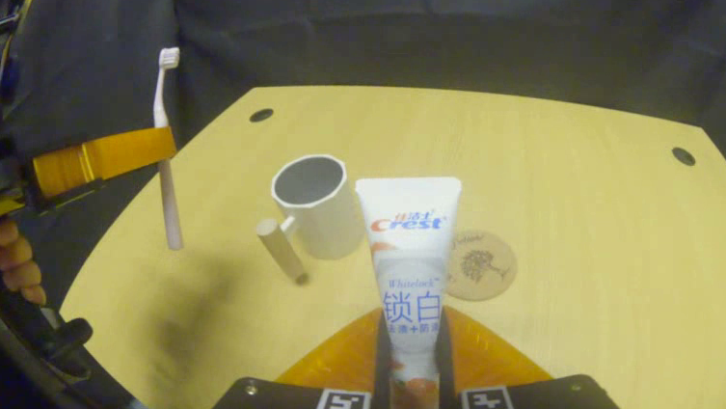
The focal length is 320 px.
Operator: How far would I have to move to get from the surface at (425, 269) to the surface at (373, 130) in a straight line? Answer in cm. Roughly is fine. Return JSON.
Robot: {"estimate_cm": 44}
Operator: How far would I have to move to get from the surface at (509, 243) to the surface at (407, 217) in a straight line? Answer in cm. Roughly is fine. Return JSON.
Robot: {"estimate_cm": 25}
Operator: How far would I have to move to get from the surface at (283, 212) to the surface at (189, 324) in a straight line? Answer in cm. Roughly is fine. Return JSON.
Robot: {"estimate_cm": 20}
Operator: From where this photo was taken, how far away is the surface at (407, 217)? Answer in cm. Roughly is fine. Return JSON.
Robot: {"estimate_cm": 11}
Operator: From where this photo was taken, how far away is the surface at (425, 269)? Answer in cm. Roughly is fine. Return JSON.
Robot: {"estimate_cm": 11}
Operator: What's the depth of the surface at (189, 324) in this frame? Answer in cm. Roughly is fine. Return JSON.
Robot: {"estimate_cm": 29}
